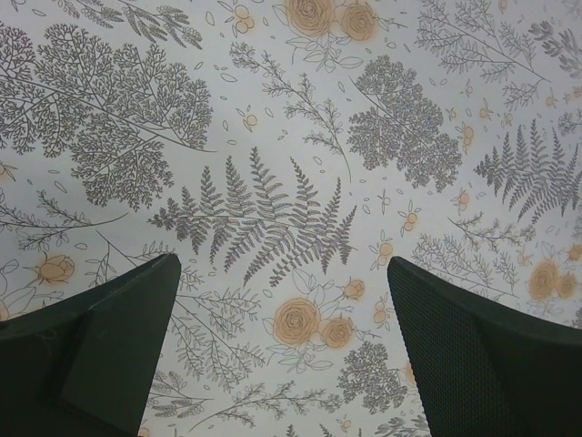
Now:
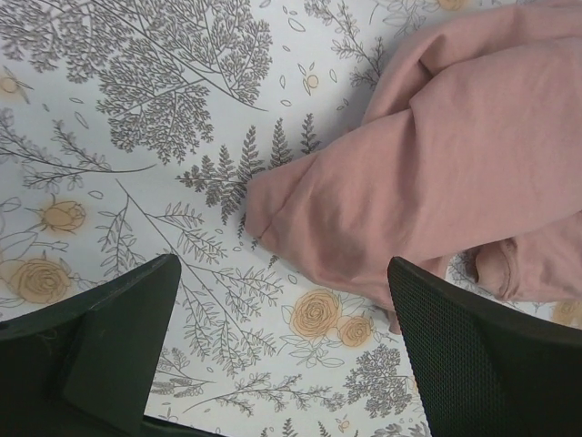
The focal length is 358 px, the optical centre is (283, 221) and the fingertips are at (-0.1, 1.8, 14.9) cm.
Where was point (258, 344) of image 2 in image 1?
[247, 357]
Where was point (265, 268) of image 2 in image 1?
[241, 287]
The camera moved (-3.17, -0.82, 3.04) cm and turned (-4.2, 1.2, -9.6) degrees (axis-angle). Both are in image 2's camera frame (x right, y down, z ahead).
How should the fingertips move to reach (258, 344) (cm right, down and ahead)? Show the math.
Same point in image 1: (247, 357)
Lens distortion: small
Corrected for the turn = (247, 357) rotated by (4.2, -1.2, 9.6) degrees = (221, 320)
Disparity in x = 221 − 258 = -37 px
Pixels from centre = 221 − 283 = -62 px
Depth = (focal length × move right − pixels from centre × move ahead) ÷ disparity = (358 × (-3.17) − (-62) × 3.04) ÷ (-37) = (-1134.86 − (-188.48)) ÷ (-37) = -946.38 ÷ (-37) = 25.6 cm
Right of the camera = (x − centre x) × depth ÷ focal length = (258 − 283) × 25.6 ÷ 358 = -1.8 cm
Down from the camera = (y − centre y) × depth ÷ focal length = (344 − 221) × 25.6 ÷ 358 = 8.8 cm
From the fingertips = (right, down, depth) − fingertips = (-1.8, 8.8, 25.6) − (-0.1, 1.8, 14.9) = (-1.7, 7.0, 10.7) cm
If I closed now, would that point be between the fingertips? no
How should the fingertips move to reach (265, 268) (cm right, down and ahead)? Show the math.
Same point in image 1: (241, 287)
Lens distortion: small
Corrected for the turn = (241, 287) rotated by (4.2, -1.2, 9.6) degrees = (226, 252)
Disparity in x = 226 − 265 = -39 px
Pixels from centre = 226 − 283 = -57 px
Depth = (focal length × move right − pixels from centre × move ahead) ÷ disparity = (358 × (-3.17) − (-57) × 3.04) ÷ (-39) = (-1134.86 − (-173.28)) ÷ (-39) = -961.58 ÷ (-39) = 24.7 cm
Right of the camera = (x − centre x) × depth ÷ focal length = (265 − 283) × 24.7 ÷ 358 = -1.2 cm
Down from the camera = (y − centre y) × depth ÷ focal length = (268 − 221) × 24.7 ÷ 358 = 3.2 cm
From the fingertips = (right, down, depth) − fingertips = (-1.2, 3.2, 24.7) − (-0.1, 1.8, 14.9) = (-1.1, 1.4, 9.8) cm
If I closed now, would that point be between the fingertips? no
